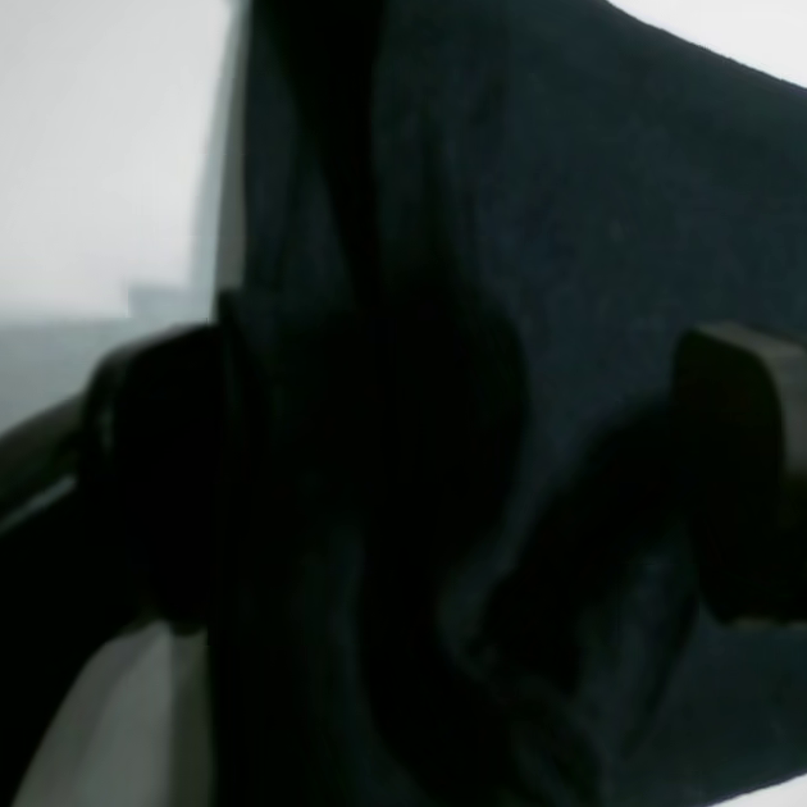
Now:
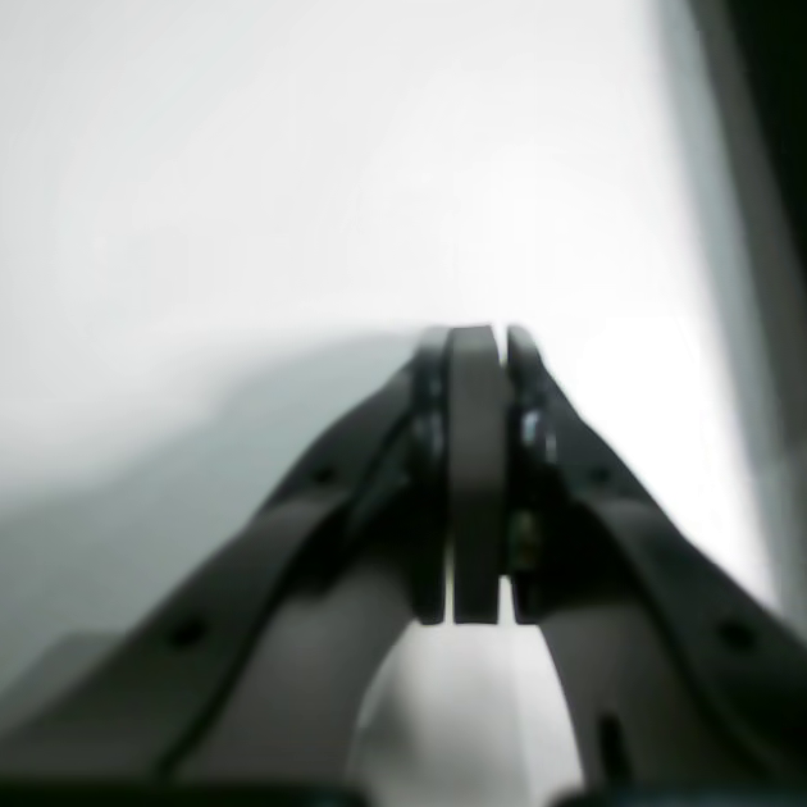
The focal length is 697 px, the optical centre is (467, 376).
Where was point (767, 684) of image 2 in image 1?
on the gripper
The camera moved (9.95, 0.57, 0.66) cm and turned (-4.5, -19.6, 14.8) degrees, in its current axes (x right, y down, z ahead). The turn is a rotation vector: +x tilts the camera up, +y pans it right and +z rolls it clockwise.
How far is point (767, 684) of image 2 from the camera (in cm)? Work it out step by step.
Match in image 1: it moves with the camera, so can't triangulate
Estimated depth: about 5.7 cm
